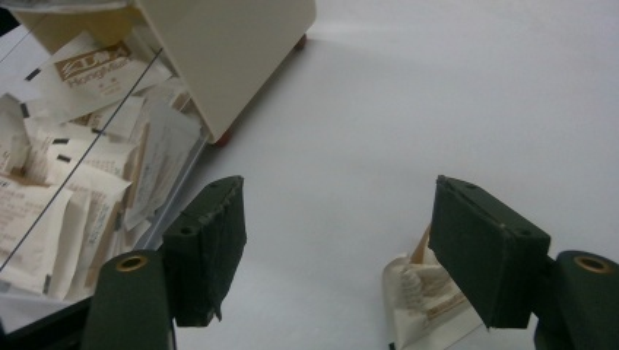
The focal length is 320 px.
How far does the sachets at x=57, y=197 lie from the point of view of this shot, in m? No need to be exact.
About 0.14 m from the camera.
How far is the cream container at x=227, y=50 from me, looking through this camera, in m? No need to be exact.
0.19 m.
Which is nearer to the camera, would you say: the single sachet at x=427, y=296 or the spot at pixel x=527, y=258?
the spot at pixel x=527, y=258
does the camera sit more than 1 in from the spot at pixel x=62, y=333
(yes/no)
Yes.
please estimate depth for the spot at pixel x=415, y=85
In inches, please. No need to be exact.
The spot at pixel x=415, y=85 sits about 9 in away.
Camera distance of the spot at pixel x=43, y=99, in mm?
190 mm or so.
